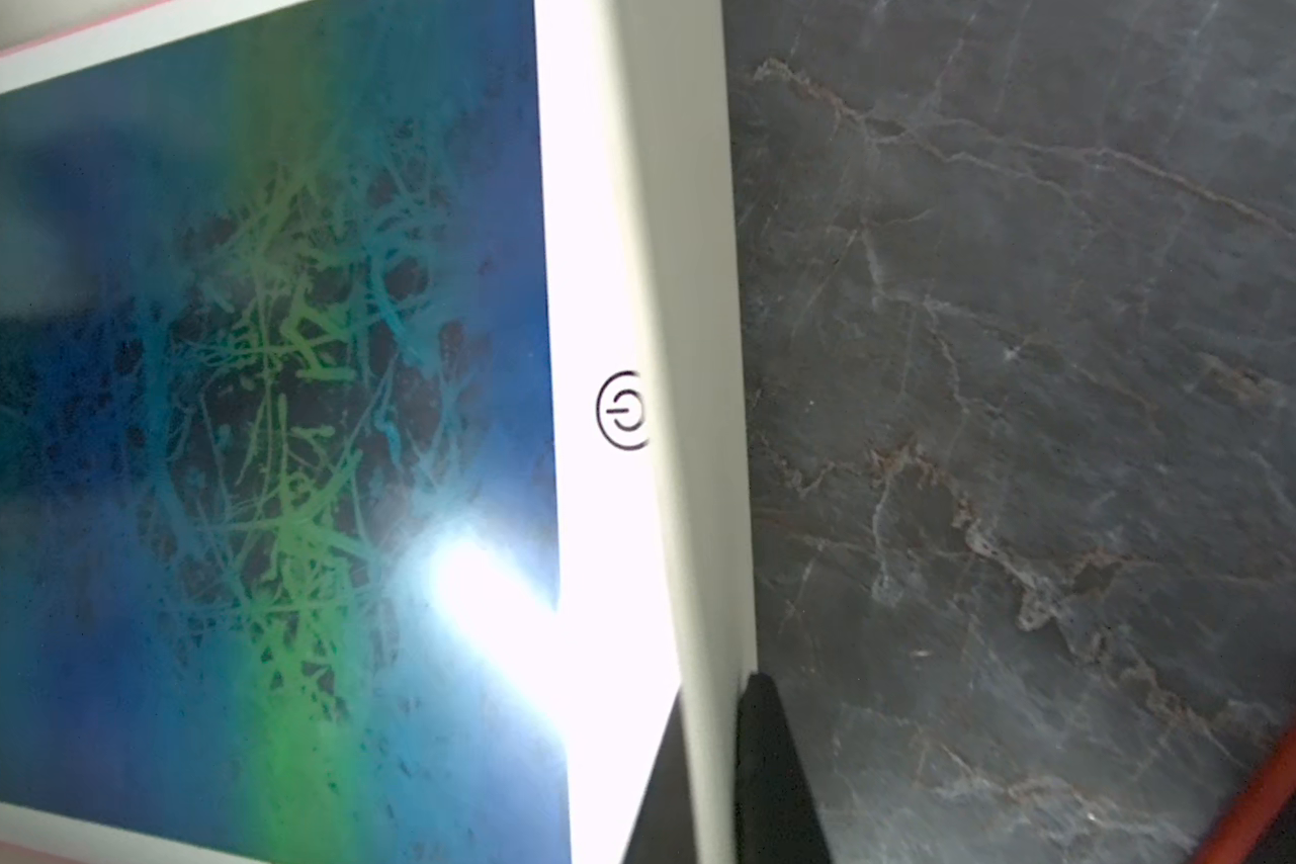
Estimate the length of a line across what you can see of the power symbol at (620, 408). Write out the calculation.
Real size ≈ 1.4 cm
Edge pixels: (618, 372), (624, 450)
Apparent size = √((624 - 618)² + (450 - 372)²) = 78 px
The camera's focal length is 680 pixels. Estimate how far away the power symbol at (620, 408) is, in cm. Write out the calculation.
Distance = focal length × real size / apparent size = 680 × 1.4 / 78 = 12.2 cm
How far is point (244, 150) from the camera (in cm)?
14.6
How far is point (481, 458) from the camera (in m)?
0.131
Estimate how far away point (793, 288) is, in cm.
13.6
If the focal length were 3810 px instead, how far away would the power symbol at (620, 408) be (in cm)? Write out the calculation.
Distance = focal length × real size / apparent size = 3810 × 1.4 / 78 = 68.4 cm
